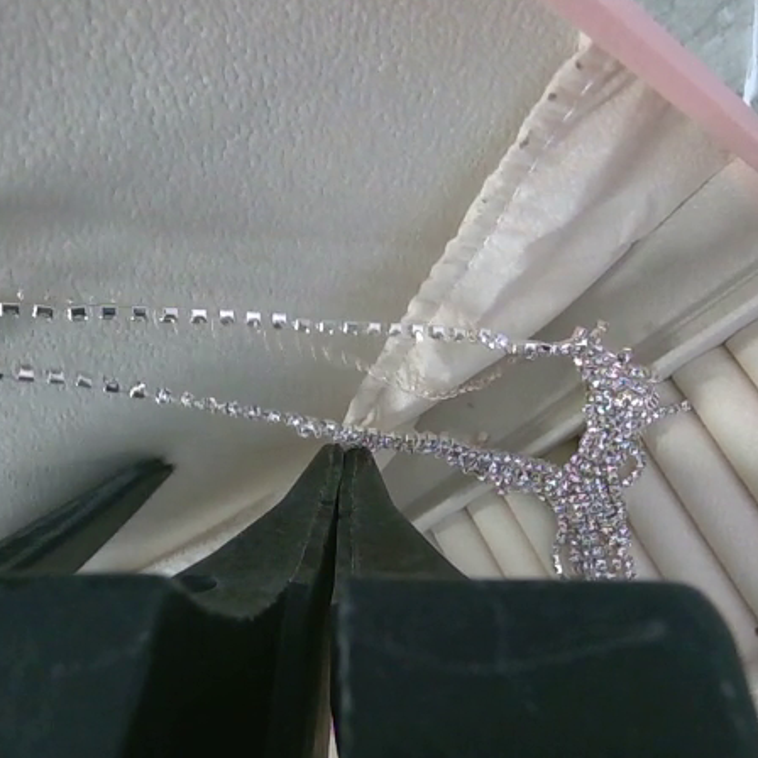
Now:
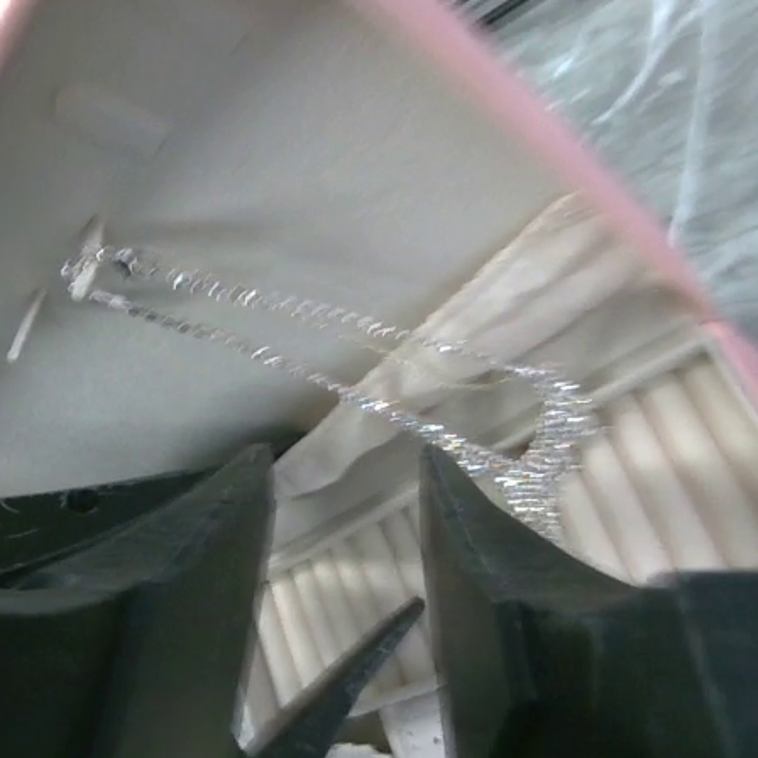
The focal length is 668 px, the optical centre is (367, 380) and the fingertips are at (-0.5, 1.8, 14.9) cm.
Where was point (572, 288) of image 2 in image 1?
[612, 212]
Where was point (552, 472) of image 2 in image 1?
[617, 474]
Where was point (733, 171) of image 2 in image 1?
out of view
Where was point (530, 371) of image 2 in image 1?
[564, 345]
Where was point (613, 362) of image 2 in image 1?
[688, 310]
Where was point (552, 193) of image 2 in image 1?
[550, 57]
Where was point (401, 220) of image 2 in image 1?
[307, 139]
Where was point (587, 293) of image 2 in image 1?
[637, 215]
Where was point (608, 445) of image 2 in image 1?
[692, 425]
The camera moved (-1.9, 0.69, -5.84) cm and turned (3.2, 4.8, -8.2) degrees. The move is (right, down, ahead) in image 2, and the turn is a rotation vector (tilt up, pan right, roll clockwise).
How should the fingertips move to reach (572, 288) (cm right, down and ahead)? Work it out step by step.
Same point in image 1: (612, 212)
Lens distortion: small
Corrected for the turn = (612, 212) rotated by (-3.2, -4.8, 8.2) degrees = (566, 286)
Shift in x = 566 - 572 = -6 px, too small to triangulate
Depth by eye ≈ 17.1 cm
Right of the camera = (x - centre x) · depth / focal length = (572 - 367) · 17.1 / 668 = 5.2 cm
Down from the camera = (y - centre y) · depth / focal length = (288 - 380) · 17.1 / 668 = -2.4 cm
From the fingertips = (right, down, depth) - fingertips = (5.2, -2.4, 17.1) - (-0.5, 1.8, 14.9) = (5.7, -4.2, 2.2) cm
Between the fingers? no
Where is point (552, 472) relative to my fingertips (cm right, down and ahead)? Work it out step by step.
Same point in image 1: (617, 474)
Lens distortion: small
Corrected for the turn = (617, 474) rotated by (-3.2, -4.8, 8.2) degrees = (539, 540)
Shift in y = 540 - 472 = 68 px
Pixels from centre = 540 - 380 = 160 px
Depth = (focal length · move down - pixels from centre · move ahead) / shift = (668 · 0.69 - 160 · (-5.84)) / 68 = (460.92 - (-934.4)) / 68 = 1395.32 / 68 = 20.5 cm
Right of the camera = (x - centre x) · depth / focal length = (552 - 367) · 20.5 / 668 = 5.7 cm
Down from the camera = (y - centre y) · depth / focal length = (472 - 380) · 20.5 / 668 = 2.8 cm
From the fingertips = (right, down, depth) - fingertips = (5.7, 2.8, 20.5) - (-0.5, 1.8, 14.9) = (6.2, 1.0, 5.6) cm
Between the fingers? no
